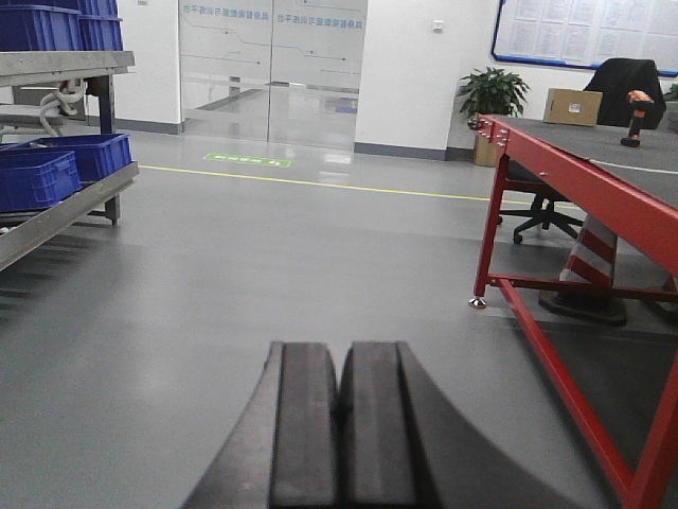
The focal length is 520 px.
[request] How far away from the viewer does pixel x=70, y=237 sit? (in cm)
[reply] Estimated at 264.6 centimetres.
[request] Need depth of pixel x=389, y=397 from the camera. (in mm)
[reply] Estimated at 98 millimetres.
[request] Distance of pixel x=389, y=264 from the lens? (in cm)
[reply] I'd say 265.2 centimetres.
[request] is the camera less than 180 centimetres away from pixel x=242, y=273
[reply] Nope
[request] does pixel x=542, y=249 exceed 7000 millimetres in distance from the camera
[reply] Nope
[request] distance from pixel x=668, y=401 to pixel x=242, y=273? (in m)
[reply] Around 1.795 metres.
